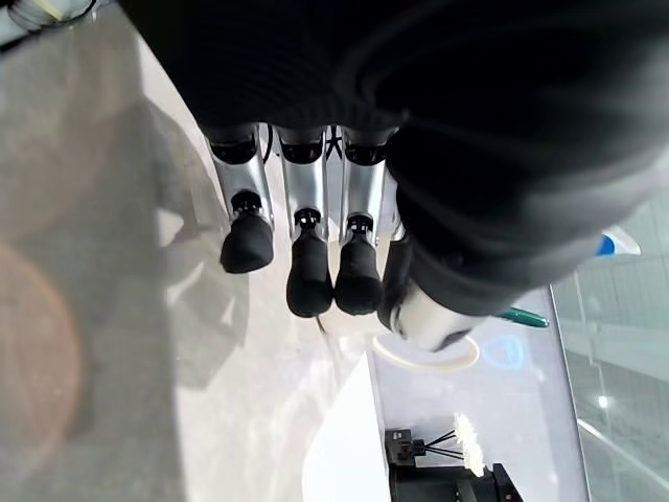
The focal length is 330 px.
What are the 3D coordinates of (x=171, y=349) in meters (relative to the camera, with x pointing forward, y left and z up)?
(0.105, 0.053, -0.025)

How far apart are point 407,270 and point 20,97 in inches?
5.51

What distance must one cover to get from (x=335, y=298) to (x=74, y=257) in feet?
0.28

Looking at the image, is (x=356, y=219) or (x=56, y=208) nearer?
(x=56, y=208)

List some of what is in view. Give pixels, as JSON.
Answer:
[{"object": "mug", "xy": [427, 320]}]

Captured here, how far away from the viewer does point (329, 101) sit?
0.07 metres

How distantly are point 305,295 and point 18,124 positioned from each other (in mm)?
110

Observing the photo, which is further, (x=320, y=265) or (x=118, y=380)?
(x=320, y=265)

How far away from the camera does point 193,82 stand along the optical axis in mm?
66

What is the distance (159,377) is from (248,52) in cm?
9.3

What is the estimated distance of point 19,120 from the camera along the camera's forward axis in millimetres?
108

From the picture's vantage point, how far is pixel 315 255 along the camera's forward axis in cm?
13.5

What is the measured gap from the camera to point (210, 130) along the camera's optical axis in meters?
0.09

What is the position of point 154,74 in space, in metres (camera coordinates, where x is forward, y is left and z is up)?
(0.116, 0.065, 0.069)

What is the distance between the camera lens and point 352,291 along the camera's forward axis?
0.12 m

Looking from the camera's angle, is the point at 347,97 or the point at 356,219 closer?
the point at 347,97

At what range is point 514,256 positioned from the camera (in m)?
0.06

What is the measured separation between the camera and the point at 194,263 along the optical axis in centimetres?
12.0
